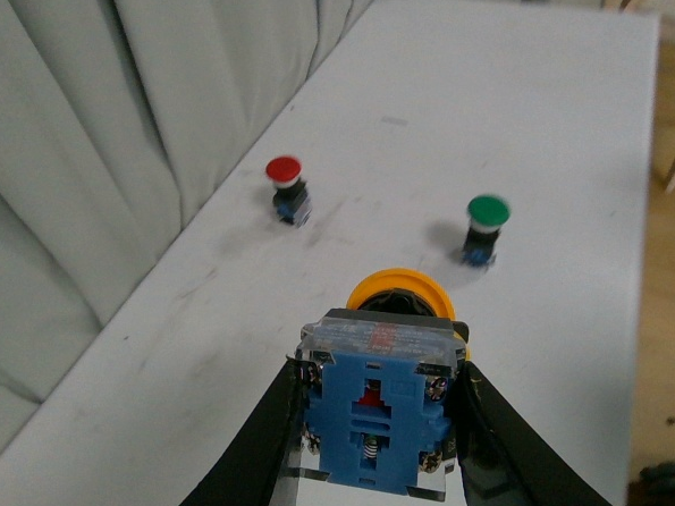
Tell me how far into the scene the yellow cap sits, measured from the camera. [metres] Answer: 0.136
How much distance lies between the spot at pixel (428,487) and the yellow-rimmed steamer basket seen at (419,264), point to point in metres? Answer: Not found.
